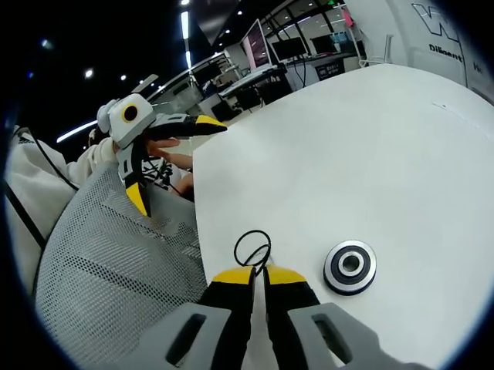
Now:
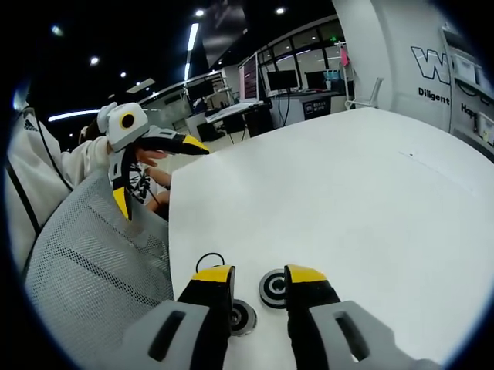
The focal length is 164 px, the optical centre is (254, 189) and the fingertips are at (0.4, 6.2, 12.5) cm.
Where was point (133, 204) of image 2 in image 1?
[153, 198]
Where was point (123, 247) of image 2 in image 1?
[146, 243]
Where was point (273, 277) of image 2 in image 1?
[344, 252]
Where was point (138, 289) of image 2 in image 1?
[166, 288]
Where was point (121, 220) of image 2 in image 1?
[141, 215]
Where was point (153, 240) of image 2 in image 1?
[184, 227]
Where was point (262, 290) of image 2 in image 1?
[329, 270]
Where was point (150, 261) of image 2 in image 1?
[181, 251]
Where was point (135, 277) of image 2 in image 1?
[162, 274]
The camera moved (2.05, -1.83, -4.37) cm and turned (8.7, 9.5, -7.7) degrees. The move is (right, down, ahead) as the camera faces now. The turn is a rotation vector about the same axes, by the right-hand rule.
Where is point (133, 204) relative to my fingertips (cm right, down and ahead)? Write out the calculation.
In image 1: (153, 198)
Lens distortion: too large to triangulate
Depth by eye: about 25.0 cm
Right of the camera: about -22.8 cm
Down from the camera: about 2.8 cm
Offset = (right, down, depth) - fingertips = (-22.8, 2.8, 25.0) - (0.4, 6.2, 12.5) = (-23.2, -3.4, 12.5) cm
Between the fingers? no
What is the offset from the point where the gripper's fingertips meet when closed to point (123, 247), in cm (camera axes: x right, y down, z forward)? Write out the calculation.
In image 1: (146, 243)
Lens distortion: too large to triangulate
Depth by eye: about 17.8 cm
Right of the camera: about -19.9 cm
Down from the camera: about 8.8 cm
Offset = (right, down, depth) - fingertips = (-19.9, 8.8, 17.8) - (0.4, 6.2, 12.5) = (-20.3, 2.6, 5.3) cm
Between the fingers? no
